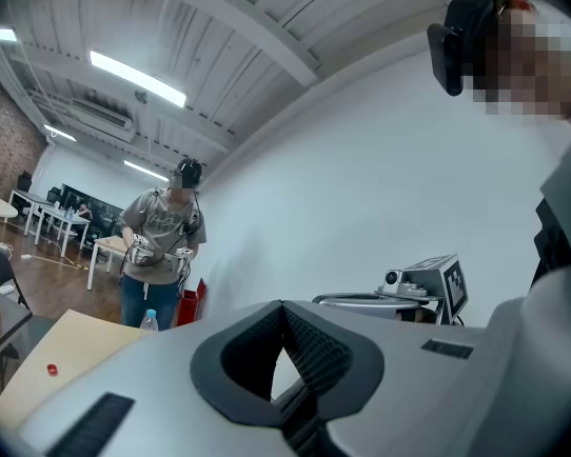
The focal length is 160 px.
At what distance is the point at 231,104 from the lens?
1775mm

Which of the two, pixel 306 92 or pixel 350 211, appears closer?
pixel 350 211

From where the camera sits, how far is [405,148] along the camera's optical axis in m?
0.622

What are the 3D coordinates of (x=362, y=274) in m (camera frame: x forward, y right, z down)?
(0.632, 0.330, 0.198)

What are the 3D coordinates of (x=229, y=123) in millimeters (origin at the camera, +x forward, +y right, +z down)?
(2157, -904, -1680)

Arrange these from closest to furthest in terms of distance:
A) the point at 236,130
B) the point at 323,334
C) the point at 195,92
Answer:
1. the point at 323,334
2. the point at 195,92
3. the point at 236,130

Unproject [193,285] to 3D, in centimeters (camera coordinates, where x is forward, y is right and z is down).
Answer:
(218.4, -141.4, 90.6)

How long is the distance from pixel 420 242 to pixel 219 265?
5.610ft

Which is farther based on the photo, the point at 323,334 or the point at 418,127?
the point at 418,127

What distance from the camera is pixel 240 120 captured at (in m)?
2.057

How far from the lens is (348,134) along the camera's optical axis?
0.905 metres

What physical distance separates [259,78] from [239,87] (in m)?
0.315

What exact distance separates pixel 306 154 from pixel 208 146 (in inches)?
106.42

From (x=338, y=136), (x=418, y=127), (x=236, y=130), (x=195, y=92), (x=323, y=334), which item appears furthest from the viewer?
(x=236, y=130)

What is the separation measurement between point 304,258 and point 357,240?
30.7 centimetres

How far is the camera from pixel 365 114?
0.837 metres

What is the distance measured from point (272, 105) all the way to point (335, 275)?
211.0 centimetres

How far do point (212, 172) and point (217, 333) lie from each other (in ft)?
11.783

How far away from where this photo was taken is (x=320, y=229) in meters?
0.863

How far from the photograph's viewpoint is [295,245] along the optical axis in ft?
3.137

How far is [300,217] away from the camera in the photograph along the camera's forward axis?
0.998m

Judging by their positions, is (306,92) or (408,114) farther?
(306,92)

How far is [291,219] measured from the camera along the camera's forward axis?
3.453 ft
